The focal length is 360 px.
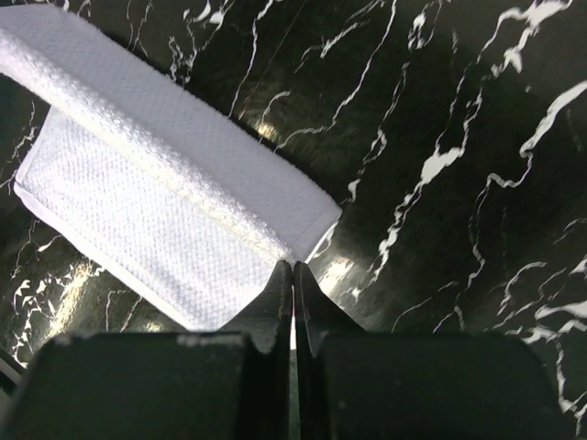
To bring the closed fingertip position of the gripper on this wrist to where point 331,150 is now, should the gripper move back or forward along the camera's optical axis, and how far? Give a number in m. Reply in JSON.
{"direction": "forward", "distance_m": 0.085}

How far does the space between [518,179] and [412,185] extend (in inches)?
2.37

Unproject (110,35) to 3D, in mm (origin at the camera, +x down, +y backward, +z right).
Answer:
(-140, -264, -139)

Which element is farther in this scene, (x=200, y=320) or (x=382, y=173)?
(x=200, y=320)

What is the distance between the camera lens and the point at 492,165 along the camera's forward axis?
0.694ft

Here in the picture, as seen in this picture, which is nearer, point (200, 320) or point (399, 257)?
point (399, 257)

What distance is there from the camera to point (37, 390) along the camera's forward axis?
3.1cm

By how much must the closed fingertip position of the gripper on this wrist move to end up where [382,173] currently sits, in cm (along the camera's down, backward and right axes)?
(-5.1, -7.9, 5.6)

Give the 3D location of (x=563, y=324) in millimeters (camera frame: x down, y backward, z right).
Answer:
(60, -214, 161)

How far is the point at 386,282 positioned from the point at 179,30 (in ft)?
0.737

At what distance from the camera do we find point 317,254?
0.248 metres

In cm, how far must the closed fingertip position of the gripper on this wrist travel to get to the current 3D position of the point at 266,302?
5.0

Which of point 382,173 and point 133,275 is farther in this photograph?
point 133,275

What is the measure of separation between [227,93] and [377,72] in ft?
0.330

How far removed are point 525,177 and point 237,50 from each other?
198 millimetres

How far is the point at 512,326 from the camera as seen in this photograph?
0.222 m

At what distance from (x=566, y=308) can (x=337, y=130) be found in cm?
17.6

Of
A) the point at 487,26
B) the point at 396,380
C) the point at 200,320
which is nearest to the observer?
the point at 396,380

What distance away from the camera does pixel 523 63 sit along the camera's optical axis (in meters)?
0.200

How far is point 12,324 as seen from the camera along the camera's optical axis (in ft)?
1.102

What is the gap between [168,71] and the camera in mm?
256

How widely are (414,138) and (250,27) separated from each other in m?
0.129

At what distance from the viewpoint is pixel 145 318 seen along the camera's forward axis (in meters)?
0.294

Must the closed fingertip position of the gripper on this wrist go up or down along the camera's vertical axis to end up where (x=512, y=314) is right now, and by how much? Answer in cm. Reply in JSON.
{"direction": "down", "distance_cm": 3.7}

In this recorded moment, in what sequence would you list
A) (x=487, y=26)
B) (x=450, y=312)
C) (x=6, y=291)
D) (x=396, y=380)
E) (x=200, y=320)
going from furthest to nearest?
(x=6, y=291)
(x=200, y=320)
(x=450, y=312)
(x=487, y=26)
(x=396, y=380)

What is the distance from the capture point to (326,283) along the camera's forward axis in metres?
0.249

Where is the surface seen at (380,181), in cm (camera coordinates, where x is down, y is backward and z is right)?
(-2.7, -22.9, 5.3)
